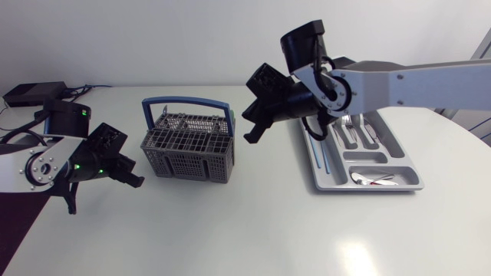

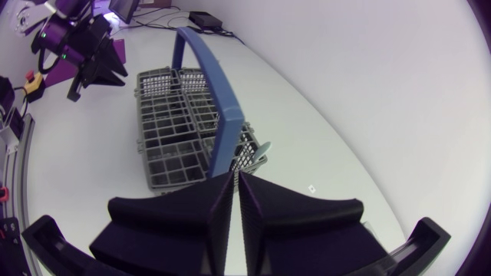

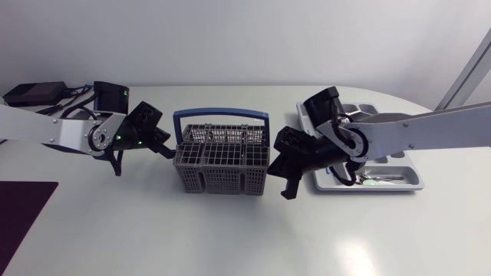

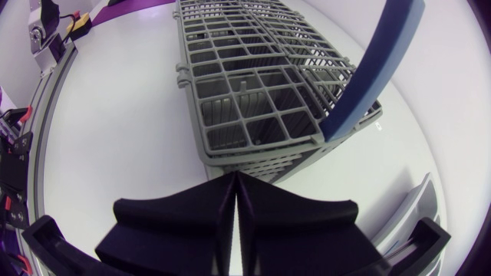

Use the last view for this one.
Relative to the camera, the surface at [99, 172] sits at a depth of 6.4 in.
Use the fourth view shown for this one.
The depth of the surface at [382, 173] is 8.5 in.
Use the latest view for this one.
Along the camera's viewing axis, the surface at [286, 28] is 6.3 in out.
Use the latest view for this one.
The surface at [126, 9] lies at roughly 15.9 in from the camera.
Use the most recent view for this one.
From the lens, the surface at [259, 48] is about 5.5 in away.
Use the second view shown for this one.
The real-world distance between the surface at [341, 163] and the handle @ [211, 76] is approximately 18.4 in.
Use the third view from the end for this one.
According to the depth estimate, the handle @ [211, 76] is 5.4 in from the camera.
